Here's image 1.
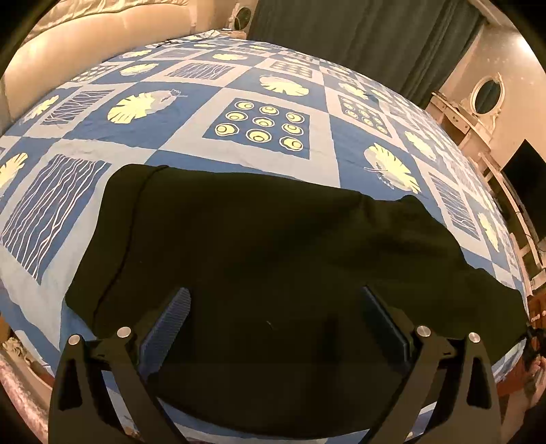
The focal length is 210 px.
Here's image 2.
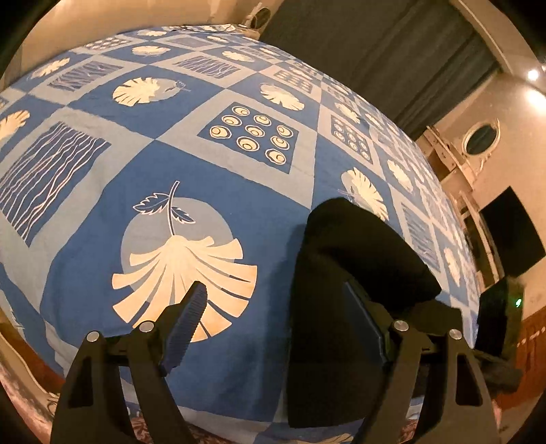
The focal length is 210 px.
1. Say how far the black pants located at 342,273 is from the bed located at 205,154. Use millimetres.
215mm.
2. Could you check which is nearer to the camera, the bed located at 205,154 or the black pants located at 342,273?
The black pants.
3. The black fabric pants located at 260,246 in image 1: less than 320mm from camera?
Yes.
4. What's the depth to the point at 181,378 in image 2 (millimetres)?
118mm.
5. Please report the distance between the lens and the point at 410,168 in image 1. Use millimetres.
358mm.
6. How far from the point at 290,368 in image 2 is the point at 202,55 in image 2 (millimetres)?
774mm.
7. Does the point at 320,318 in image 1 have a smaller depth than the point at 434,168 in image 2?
Yes.
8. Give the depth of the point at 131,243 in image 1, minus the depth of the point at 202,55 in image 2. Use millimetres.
-324mm.
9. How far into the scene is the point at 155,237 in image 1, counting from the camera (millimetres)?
145mm.
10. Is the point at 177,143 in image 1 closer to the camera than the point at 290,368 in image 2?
No.
